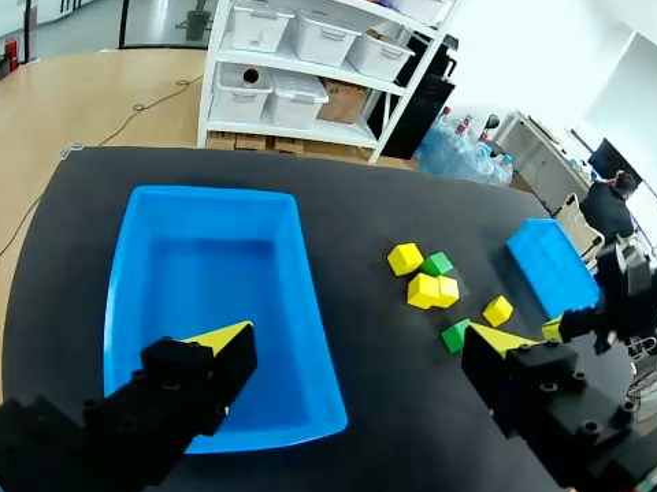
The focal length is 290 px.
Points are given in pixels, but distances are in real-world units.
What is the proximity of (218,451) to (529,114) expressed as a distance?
11.145 ft

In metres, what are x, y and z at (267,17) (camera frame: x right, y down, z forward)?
(-0.308, -1.011, 0.972)

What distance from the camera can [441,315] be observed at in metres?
0.356

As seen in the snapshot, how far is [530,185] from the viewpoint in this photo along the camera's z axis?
8.447 ft

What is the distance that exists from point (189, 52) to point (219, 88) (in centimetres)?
151.0

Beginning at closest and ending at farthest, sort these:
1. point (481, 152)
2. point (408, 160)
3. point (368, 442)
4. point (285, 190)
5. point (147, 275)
point (368, 442) → point (147, 275) → point (285, 190) → point (481, 152) → point (408, 160)

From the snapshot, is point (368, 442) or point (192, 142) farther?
point (192, 142)

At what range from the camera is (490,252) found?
1.573 ft

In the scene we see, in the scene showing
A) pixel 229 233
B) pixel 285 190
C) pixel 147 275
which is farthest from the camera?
pixel 285 190

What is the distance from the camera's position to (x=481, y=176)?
65.50 inches

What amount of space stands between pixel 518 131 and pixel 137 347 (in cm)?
341.1

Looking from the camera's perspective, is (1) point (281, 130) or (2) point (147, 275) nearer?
(2) point (147, 275)

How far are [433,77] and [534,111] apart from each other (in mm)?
1802

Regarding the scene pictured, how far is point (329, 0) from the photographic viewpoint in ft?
4.142

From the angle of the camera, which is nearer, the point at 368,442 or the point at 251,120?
the point at 368,442

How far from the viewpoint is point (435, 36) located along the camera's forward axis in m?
1.151

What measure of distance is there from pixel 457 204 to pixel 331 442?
0.493 metres

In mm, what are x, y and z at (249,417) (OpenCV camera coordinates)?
(-73, 152, 217)

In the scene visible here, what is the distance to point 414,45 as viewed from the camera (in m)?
1.431

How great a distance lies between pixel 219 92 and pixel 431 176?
118.5 centimetres

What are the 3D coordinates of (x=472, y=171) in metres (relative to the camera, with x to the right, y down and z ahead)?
(0.929, -0.475, 1.652)

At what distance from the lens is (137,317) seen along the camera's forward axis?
220 mm

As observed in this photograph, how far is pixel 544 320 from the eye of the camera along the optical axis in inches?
16.23
